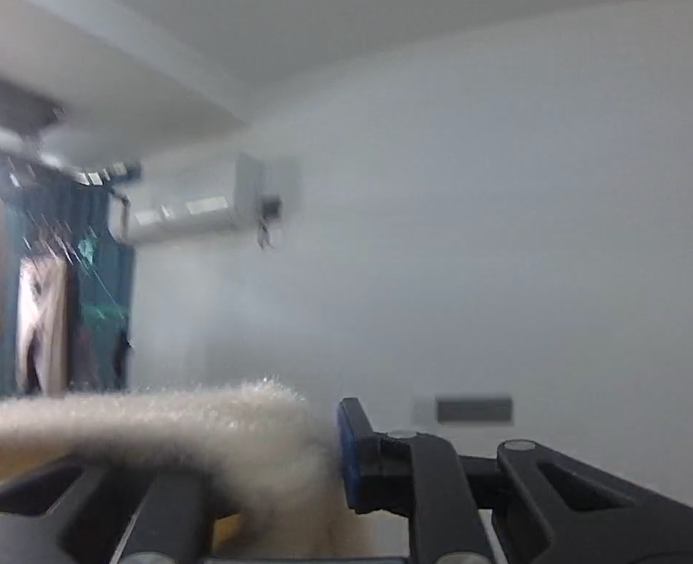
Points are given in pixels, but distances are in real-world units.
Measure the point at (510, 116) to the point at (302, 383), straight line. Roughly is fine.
Best guess: 126 centimeters.
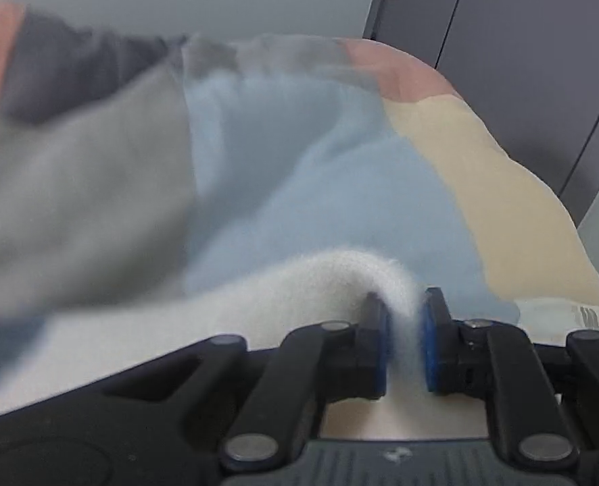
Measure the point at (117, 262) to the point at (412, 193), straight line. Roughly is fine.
Best guess: 17 centimeters.
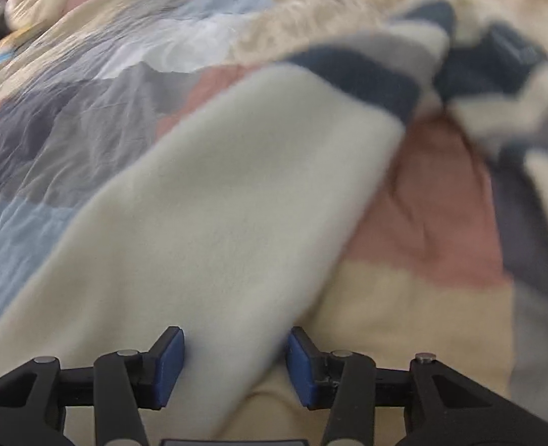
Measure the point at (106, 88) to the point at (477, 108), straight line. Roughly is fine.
Best guess: 34 centimeters.
